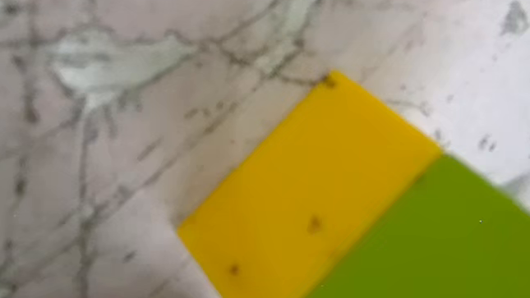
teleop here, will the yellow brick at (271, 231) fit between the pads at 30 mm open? yes
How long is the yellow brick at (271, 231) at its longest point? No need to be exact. 31 mm
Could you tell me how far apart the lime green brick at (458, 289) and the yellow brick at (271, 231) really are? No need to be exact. 22 mm
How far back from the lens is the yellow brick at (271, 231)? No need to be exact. 71 mm
